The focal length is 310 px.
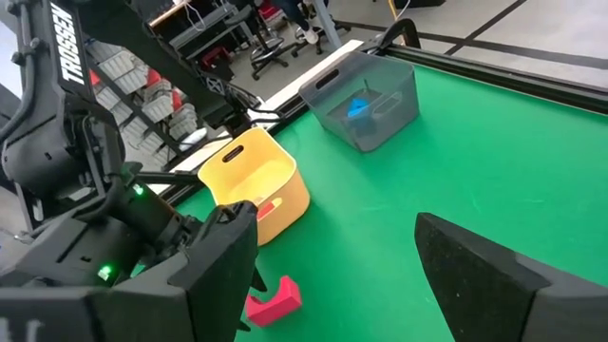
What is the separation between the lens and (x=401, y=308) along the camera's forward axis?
31.1 centimetres

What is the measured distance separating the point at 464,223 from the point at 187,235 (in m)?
0.296

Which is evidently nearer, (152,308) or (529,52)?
(152,308)

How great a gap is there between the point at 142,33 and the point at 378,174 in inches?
15.30

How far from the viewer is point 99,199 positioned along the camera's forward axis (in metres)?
0.231

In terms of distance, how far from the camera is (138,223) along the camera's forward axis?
26.1 centimetres

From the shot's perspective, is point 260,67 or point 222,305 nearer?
point 222,305

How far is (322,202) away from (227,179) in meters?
0.186

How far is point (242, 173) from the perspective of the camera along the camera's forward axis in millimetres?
553

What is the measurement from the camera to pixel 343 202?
0.445 meters

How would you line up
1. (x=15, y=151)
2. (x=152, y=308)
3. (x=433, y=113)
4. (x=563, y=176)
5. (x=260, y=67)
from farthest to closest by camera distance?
(x=260, y=67), (x=433, y=113), (x=563, y=176), (x=15, y=151), (x=152, y=308)

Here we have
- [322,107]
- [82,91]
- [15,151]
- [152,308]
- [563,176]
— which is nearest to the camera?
[152,308]

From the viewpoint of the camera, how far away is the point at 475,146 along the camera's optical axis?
405 mm

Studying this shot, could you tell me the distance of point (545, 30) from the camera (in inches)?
66.12

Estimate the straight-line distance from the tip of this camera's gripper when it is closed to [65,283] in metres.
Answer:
0.189

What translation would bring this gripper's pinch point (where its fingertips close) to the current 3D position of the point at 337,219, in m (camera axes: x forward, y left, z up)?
(0.320, -0.036, -0.049)

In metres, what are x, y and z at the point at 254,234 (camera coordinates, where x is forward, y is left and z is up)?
(0.100, 0.016, -0.020)

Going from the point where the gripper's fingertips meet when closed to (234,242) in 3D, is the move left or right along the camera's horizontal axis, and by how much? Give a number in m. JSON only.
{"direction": "left", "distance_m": 0.029}

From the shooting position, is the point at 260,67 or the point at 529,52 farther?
the point at 260,67

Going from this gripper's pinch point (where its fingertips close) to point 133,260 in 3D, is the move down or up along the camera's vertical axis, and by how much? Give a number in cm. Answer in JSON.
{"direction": "down", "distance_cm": 5.1}

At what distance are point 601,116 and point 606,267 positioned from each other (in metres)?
0.193

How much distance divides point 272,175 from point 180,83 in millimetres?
217

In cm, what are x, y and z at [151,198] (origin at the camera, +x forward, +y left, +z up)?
(27.8, 14.0, -2.4)

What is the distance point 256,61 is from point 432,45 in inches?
66.97

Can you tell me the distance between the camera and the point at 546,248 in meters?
0.286

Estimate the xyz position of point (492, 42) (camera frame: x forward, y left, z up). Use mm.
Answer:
(1827, -1136, 784)

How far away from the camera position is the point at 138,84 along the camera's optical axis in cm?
201.4
